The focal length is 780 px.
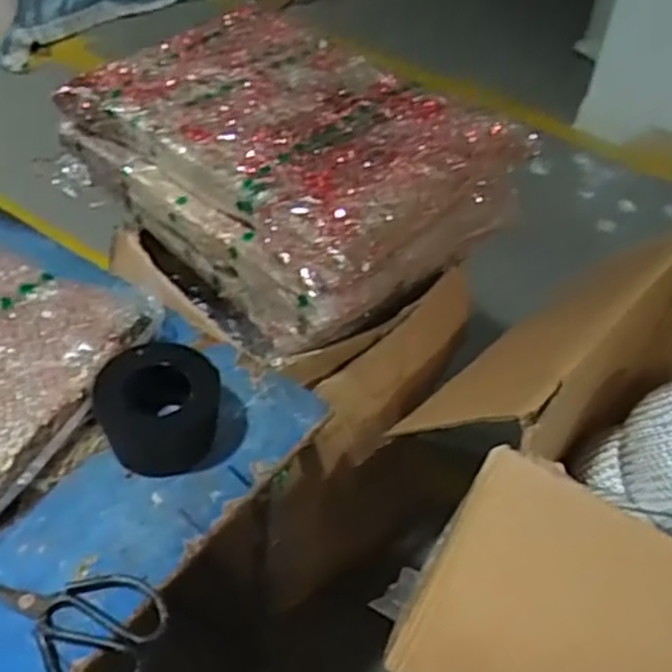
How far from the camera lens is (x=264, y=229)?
904 millimetres

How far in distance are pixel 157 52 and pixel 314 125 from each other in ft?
1.015

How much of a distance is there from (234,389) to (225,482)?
119 millimetres

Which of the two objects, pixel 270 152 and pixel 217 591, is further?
pixel 217 591

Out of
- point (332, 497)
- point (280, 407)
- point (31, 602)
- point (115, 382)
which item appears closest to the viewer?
point (31, 602)

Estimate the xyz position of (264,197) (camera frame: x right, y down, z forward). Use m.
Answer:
(-0.084, -0.161, 0.914)

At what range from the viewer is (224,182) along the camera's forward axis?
0.943m

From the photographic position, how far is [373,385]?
1037mm

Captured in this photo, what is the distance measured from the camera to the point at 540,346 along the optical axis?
102.4 cm

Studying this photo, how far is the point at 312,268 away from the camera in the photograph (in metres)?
0.861

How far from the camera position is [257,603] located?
4.424 feet

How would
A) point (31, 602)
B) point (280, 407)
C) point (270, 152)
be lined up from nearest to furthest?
point (31, 602) → point (280, 407) → point (270, 152)

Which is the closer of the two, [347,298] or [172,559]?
[172,559]

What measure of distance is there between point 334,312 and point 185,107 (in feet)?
1.265

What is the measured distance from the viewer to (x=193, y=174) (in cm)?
99.1

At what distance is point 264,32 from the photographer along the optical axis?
1224 mm

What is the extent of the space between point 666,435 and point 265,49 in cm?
78.3

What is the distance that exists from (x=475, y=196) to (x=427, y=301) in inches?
6.36

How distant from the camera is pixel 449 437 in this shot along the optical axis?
1.372 metres

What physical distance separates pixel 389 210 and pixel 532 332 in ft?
1.013

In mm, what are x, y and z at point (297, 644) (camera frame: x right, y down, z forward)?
(-66, 527, 1337)

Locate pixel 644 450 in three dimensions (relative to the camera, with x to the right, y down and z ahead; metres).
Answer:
(0.395, 0.147, 1.009)

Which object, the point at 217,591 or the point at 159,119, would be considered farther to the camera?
the point at 217,591
